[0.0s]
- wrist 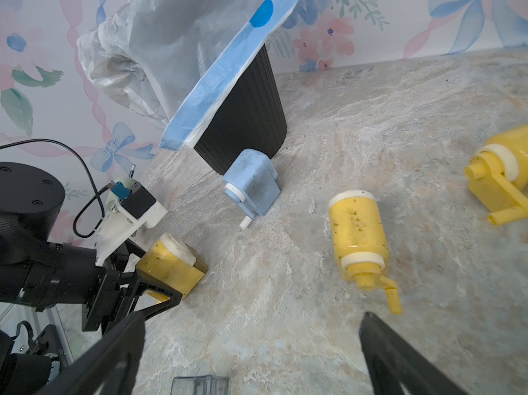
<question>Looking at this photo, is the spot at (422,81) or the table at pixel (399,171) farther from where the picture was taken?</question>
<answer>The spot at (422,81)</answer>
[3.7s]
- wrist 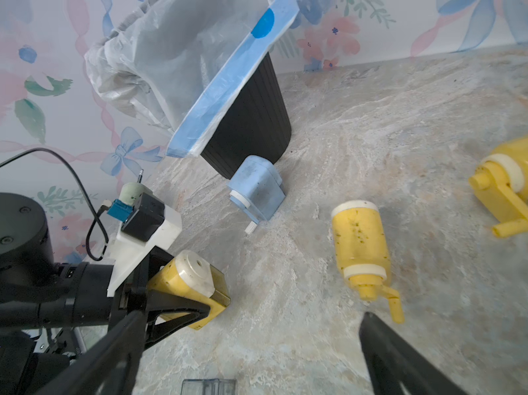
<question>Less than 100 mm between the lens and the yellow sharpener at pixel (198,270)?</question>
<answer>Nope</answer>
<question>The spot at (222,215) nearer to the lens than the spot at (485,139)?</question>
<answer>Nope</answer>
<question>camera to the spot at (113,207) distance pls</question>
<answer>192 mm</answer>
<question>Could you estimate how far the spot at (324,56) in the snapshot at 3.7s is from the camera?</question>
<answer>527 mm</answer>
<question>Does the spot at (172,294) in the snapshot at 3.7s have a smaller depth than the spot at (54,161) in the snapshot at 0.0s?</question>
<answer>Yep</answer>
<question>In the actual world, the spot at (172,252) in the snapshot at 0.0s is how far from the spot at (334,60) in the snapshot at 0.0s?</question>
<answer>519 mm</answer>
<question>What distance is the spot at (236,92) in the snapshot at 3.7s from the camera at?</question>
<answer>263 mm</answer>
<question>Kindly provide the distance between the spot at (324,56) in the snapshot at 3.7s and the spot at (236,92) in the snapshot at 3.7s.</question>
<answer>371 mm</answer>
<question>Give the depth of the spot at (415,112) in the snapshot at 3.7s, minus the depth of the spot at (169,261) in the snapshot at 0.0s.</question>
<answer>57 mm</answer>
